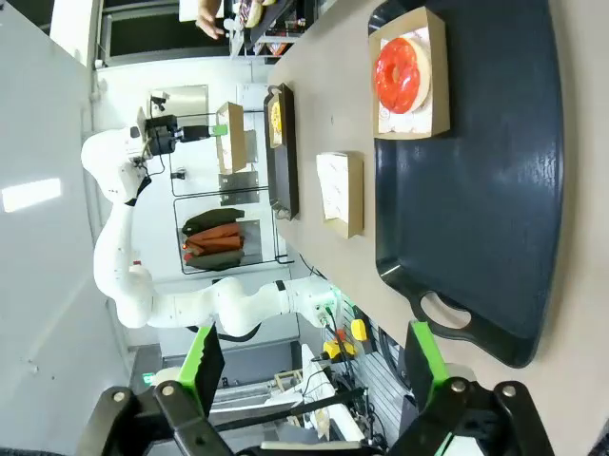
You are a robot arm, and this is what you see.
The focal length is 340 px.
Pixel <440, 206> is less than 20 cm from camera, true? no
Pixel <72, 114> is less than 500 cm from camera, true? yes
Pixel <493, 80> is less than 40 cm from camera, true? yes
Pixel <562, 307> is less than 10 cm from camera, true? no
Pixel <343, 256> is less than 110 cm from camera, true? yes
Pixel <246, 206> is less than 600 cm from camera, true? yes
